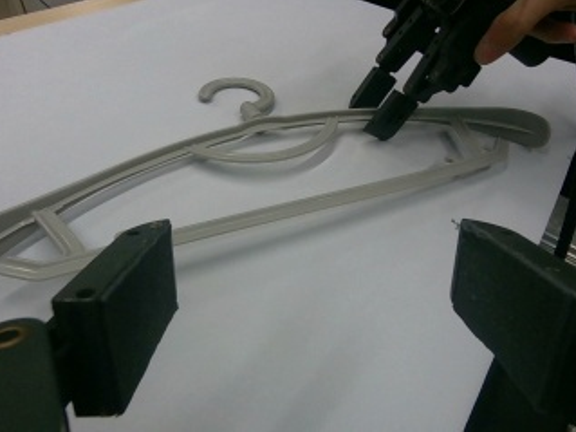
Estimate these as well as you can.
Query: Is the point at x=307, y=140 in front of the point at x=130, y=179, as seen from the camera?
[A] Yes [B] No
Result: [B] No
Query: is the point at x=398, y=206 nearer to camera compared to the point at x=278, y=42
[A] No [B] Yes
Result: [B] Yes
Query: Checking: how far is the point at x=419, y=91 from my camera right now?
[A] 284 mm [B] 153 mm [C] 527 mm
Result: [A] 284 mm
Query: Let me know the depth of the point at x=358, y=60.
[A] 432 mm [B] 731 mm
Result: [A] 432 mm
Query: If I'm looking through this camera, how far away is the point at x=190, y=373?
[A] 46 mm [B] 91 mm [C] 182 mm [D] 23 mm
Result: [C] 182 mm
